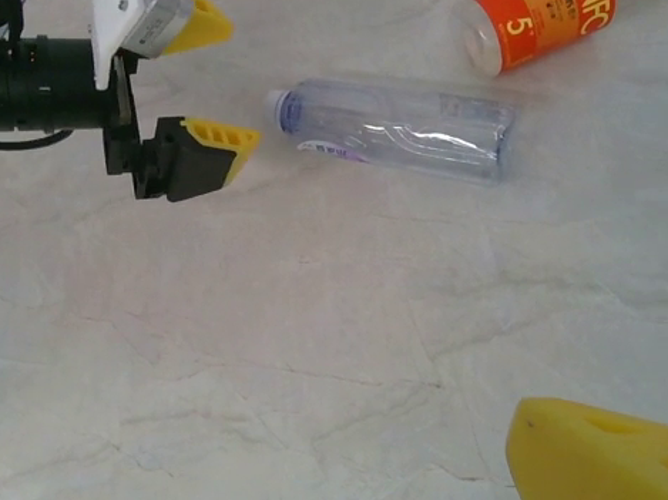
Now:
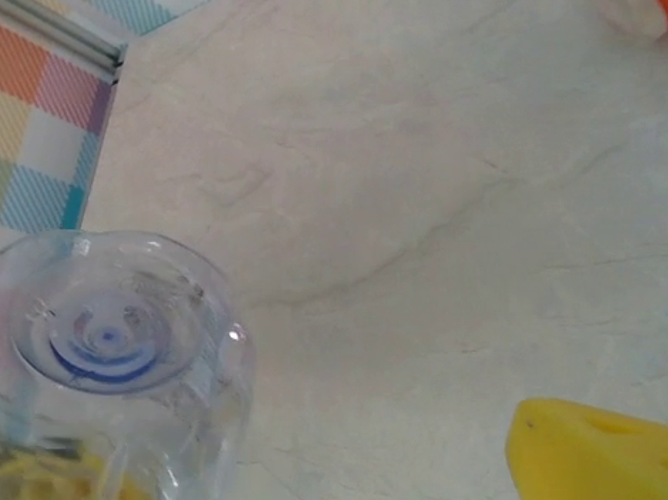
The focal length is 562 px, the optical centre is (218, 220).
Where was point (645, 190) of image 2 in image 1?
[453, 177]
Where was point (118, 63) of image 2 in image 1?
out of view
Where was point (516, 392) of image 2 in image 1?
[328, 296]
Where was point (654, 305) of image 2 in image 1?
[433, 253]
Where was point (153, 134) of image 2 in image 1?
[75, 23]
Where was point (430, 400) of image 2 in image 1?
[265, 293]
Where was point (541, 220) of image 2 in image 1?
[382, 181]
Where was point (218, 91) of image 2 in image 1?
hidden
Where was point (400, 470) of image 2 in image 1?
[228, 340]
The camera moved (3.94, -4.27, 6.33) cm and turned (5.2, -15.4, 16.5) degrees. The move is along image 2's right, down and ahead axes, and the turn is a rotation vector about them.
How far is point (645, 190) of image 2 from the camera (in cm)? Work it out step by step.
Match in image 1: (453, 177)
Lens distortion: small
With the camera's turn undone = (453, 177) rotated by (-5.2, 15.4, -16.5) degrees = (633, 126)
Disparity in y = 126 − 190 = -64 px
Pixels from centre = 126 − 220 = -94 px
Depth = (focal length × move down − pixels from centre × move ahead) ÷ disparity = (562 × (-4.27) − (-94) × 6.33) ÷ (-64) = (-2399.74 − (-595.02)) ÷ (-64) = -1804.72 ÷ (-64) = 28.2 cm
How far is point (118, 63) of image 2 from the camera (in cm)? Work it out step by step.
Match in image 1: out of view, so can't triangulate
Estimated depth ≈ 83.1 cm
